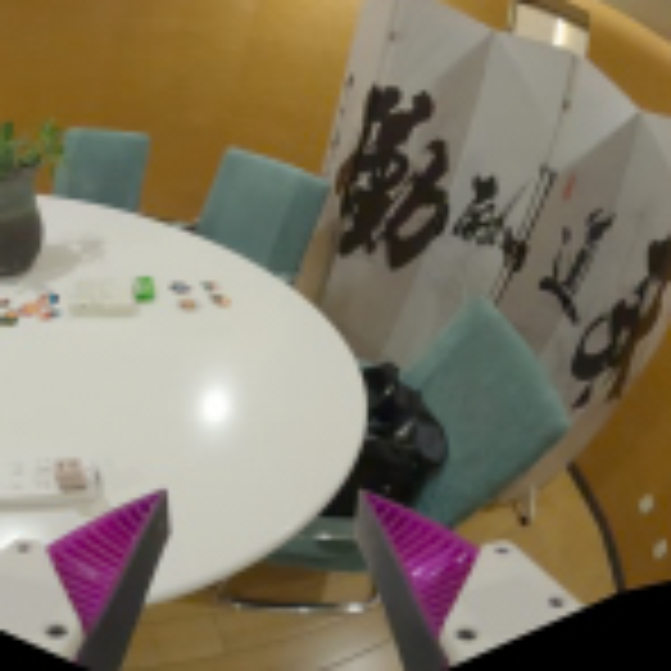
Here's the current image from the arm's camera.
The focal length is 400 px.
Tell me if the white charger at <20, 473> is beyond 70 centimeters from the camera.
no

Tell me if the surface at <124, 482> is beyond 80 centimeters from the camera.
no

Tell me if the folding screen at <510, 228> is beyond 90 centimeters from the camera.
yes

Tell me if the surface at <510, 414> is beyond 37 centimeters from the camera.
yes

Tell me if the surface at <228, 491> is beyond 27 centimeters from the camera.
yes

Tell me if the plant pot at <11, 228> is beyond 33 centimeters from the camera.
yes

